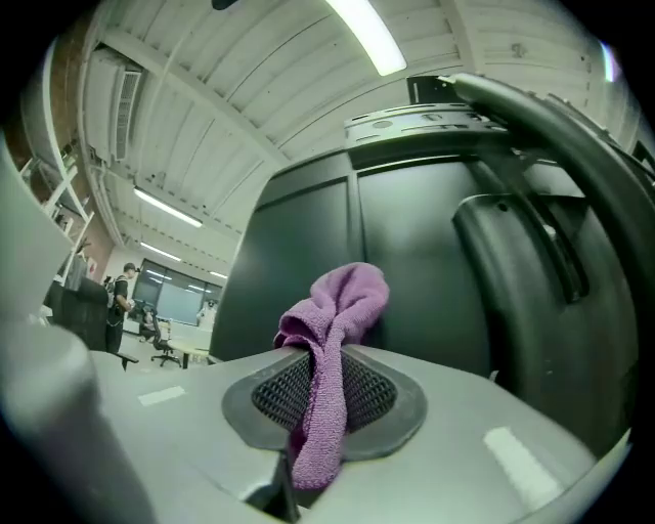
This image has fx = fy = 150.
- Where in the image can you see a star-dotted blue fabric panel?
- can't see any star-dotted blue fabric panel
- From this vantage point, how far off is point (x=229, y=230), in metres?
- about 2.776 m
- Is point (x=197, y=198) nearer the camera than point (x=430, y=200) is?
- no
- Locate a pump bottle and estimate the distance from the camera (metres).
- no pump bottle in view
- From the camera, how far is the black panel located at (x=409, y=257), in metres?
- about 0.157 m
